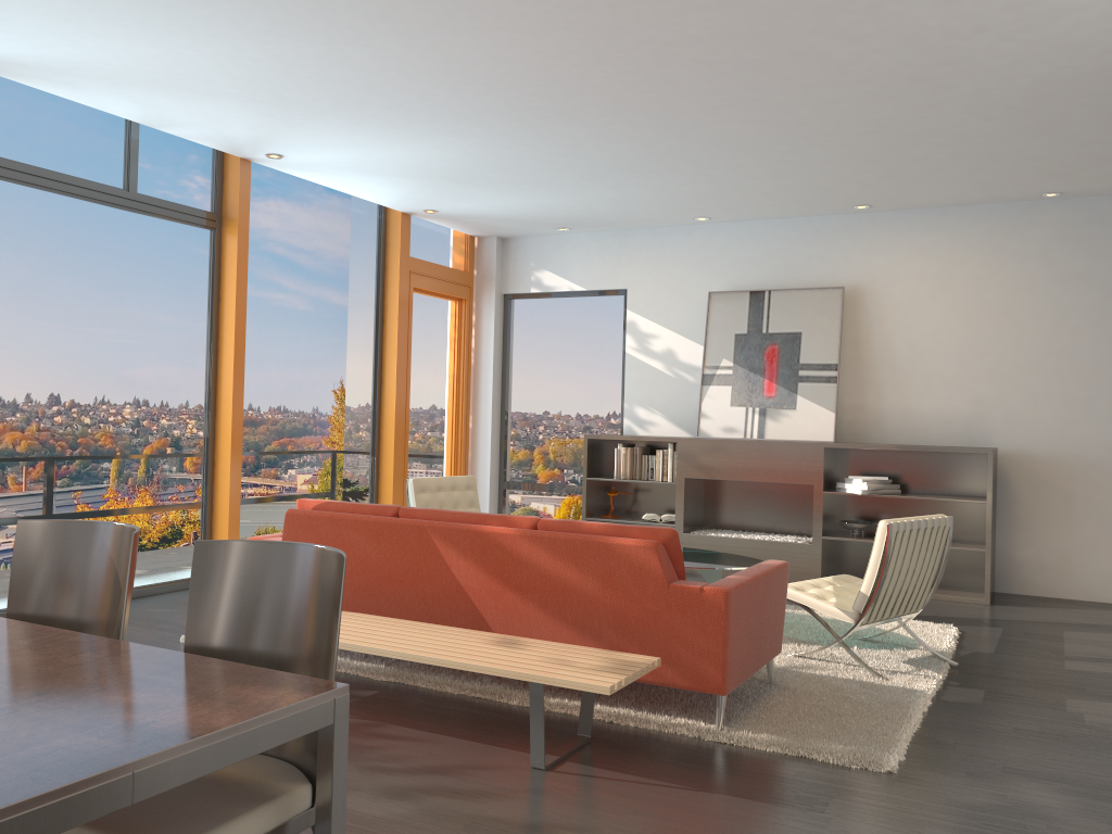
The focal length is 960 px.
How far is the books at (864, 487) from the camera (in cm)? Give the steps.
Edge pixels: (836, 487), (901, 489)
Physical span ≈ 52.4 cm
Apparent span = √((901 − 836)² + (489 − 487)²) = 65 px
Distance = focal length × physical span / apparent span = 960 × 52.4 / 65 = 773.9 cm
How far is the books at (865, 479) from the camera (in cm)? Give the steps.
Edge pixels: (844, 479), (891, 480)
Physical span ≈ 38.0 cm
Apparent span = √((891 − 844)² + (480 − 479)²) = 47 px
Distance = focal length × physical span / apparent span = 960 × 38.0 / 47 = 776.2 cm
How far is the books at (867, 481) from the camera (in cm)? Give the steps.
Edge pixels: (844, 480), (890, 481)
Physical span ≈ 37.4 cm
Apparent span = √((890 − 844)² + (481 − 480)²) = 46 px
Distance = focal length × physical span / apparent span = 960 × 37.4 / 46 = 780.5 cm
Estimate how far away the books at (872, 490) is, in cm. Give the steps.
Edge pixels: (835, 488), (901, 490)
Physical span ≈ 53.1 cm
Apparent span = √((901 − 835)² + (490 − 488)²) = 66 px
Distance = focal length × physical span / apparent span = 960 × 53.1 / 66 = 772.4 cm
